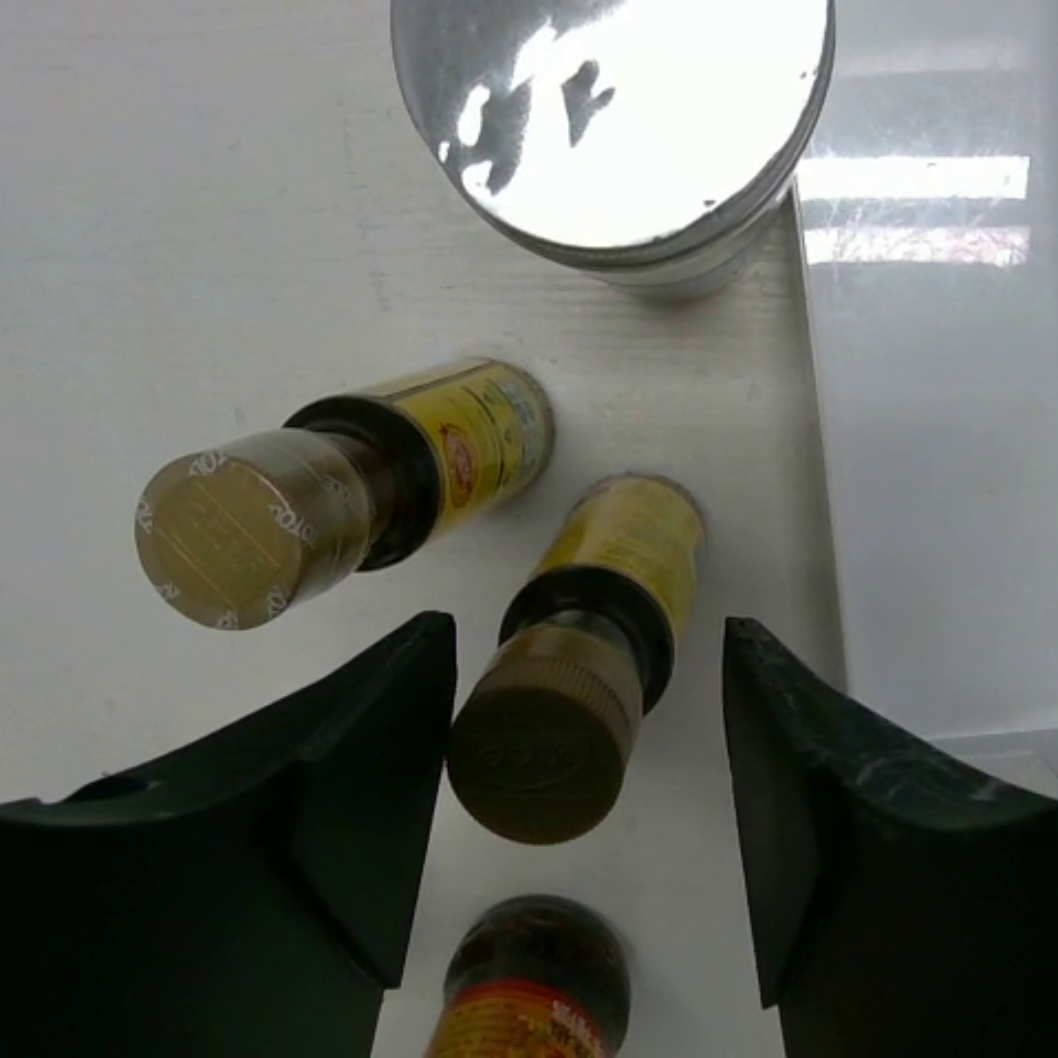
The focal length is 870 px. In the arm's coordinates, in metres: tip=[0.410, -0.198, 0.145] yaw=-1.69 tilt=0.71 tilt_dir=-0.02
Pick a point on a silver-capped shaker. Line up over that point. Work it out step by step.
Silver-capped shaker: at (611, 111)
Where the gripper would land: (585, 634)
Offset right in the image ~ 0.008 m
Offset up in the image ~ 0.077 m
Image right, in the arm's axes = (cos(yaw), sin(yaw)) = (cos(-1.69), sin(-1.69)) = (-0.119, -0.993)
Image up, in the arm's axes = (-sin(yaw), cos(yaw)) = (0.993, -0.119)
Move = offset right * image right + offset up * image up = 0.008 * (-0.119, -0.993) + 0.077 * (0.993, -0.119) = (0.076, -0.017) m
New position = tip + move = (0.410, -0.198) + (0.076, -0.017) = (0.486, -0.215) m
Distance to move = sqrt(0.076**2 + (-0.017)**2) = 0.078 m
Lined up before moving (within 0.02 m)? 0.078 >= 0.02, so no
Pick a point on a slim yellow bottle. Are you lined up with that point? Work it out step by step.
Slim yellow bottle: at (589, 607)
Where the gripper would land: (585, 634)
Offset right in the image ~ -0.001 m
Offset up in the image ~ 0.001 m
Image right, in the arm's axes = (cos(yaw), sin(yaw)) = (cos(-1.69), sin(-1.69)) = (-0.119, -0.993)
Image up, in the arm's axes = (-sin(yaw), cos(yaw)) = (0.993, -0.119)
Move = offset right * image right + offset up * image up = -0.001 * (-0.119, -0.993) + 0.001 * (0.993, -0.119) = (0.001, 0.001) m
New position = tip + move = (0.410, -0.198) + (0.001, 0.001) = (0.411, -0.197) m
Distance to move = sqrt(0.001**2 + 0.001**2) = 0.001 m
Lined up (within 0.02 m)? 0.001 < 0.02, so yes
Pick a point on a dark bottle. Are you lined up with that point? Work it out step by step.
Dark bottle: at (534, 992)
Where the gripper would land: (585, 634)
Offset right in the image ~ -0.030 m
Offset up in the image ~ -0.146 m
Image right, in the arm's axes = (cos(yaw), sin(yaw)) = (cos(-1.69), sin(-1.69)) = (-0.119, -0.993)
Image up, in the arm's axes = (-sin(yaw), cos(yaw)) = (0.993, -0.119)
Move = offset right * image right + offset up * image up = -0.030 * (-0.119, -0.993) + (-0.146) * (0.993, -0.119) = (-0.141, 0.047) m
New position = tip + move = (0.410, -0.198) + (-0.141, 0.047) = (0.269, -0.151) m
Distance to move = sqrt((-0.141)**2 + 0.047**2) = 0.149 m
Lined up (within 0.02 m)? 0.149 >= 0.02, so no
